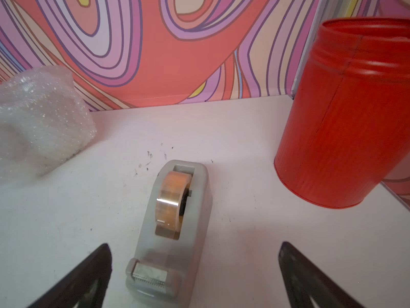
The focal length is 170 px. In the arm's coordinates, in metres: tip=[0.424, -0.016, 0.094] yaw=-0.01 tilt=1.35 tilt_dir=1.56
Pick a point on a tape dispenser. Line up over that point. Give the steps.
Tape dispenser: at (171, 213)
Where the gripper would land: (201, 298)
Error right in the picture: about -0.023 m
Error up in the picture: about 0.043 m
Picture right, in the arm's axes = (cos(yaw), sin(yaw)) = (cos(-0.01), sin(-0.01)) = (1.000, -0.010)
Picture up, in the arm's axes = (-sin(yaw), cos(yaw)) = (0.010, 1.000)
Move = error right * picture right + error up * picture up = -0.023 * (1.000, -0.010) + 0.043 * (0.010, 1.000) = (-0.023, 0.043) m
Goal = tip + move = (0.424, -0.016) + (-0.023, 0.043) = (0.401, 0.027) m
Distance to move = sqrt((-0.023)^2 + 0.043^2) = 0.049 m
Lined up to begin with (within 0.02 m)? 0.049 >= 0.02, so no
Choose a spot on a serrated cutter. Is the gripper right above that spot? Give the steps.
Serrated cutter: at (148, 278)
Where the gripper would land: (201, 298)
Error right in the picture: about -0.037 m
Error up in the picture: about 0.002 m
Picture right, in the arm's axes = (cos(yaw), sin(yaw)) = (cos(-0.01), sin(-0.01)) = (1.000, -0.010)
Picture up, in the arm's axes = (-sin(yaw), cos(yaw)) = (0.010, 1.000)
Move = error right * picture right + error up * picture up = -0.037 * (1.000, -0.010) + 0.002 * (0.010, 1.000) = (-0.037, 0.002) m
Goal = tip + move = (0.424, -0.016) + (-0.037, 0.002) = (0.387, -0.014) m
Distance to move = sqrt((-0.037)^2 + 0.002^2) = 0.037 m
Lined up (within 0.02 m)? 0.037 >= 0.02, so no
